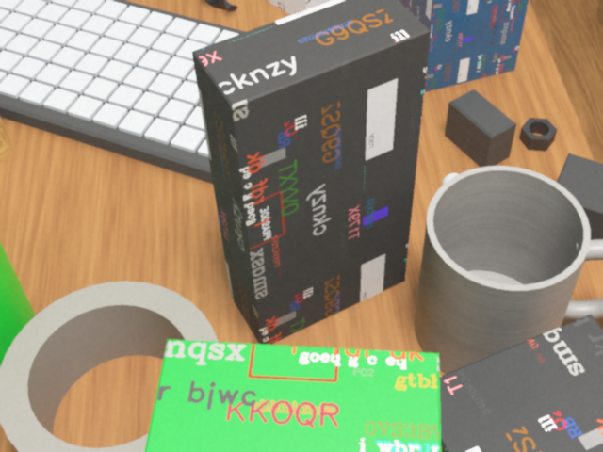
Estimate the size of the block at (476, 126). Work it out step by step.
True size ≈ 5.0 cm
Edges: (449, 102), (509, 155)
Size in the image = √((509 - 449)² + (155 - 102)²) = 80 px
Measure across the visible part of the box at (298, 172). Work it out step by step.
True size ≈ 9.7 cm
Edges: (214, 186), (418, 153)
Size in the image = √((418 - 214)² + (186 - 153)²) = 207 px
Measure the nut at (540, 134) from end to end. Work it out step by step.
True size ≈ 2.1 cm
Edges: (520, 132), (555, 136)
Size in the image = √((555 - 520)² + (136 - 132)²) = 35 px
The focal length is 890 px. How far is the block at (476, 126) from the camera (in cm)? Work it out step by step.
Depth = focal length × true size / size in the image = 890 × 5.0 / 80 = 55.6 cm
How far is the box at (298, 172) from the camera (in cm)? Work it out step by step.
Depth = focal length × true size / size in the image = 890 × 9.7 / 207 = 41.7 cm
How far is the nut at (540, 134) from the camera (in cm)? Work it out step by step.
Depth = focal length × true size / size in the image = 890 × 2.1 / 35 = 53.4 cm
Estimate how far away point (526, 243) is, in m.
0.468
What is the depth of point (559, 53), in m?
2.022
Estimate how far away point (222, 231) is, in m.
0.446
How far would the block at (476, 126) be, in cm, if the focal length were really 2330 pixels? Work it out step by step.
Depth = focal length × true size / size in the image = 2330 × 5.0 / 80 = 145.6 cm
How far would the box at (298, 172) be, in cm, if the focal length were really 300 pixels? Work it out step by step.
Depth = focal length × true size / size in the image = 300 × 9.7 / 207 = 14.1 cm
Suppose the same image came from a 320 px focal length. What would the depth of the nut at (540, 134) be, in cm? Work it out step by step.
Depth = focal length × true size / size in the image = 320 × 2.1 / 35 = 19.2 cm
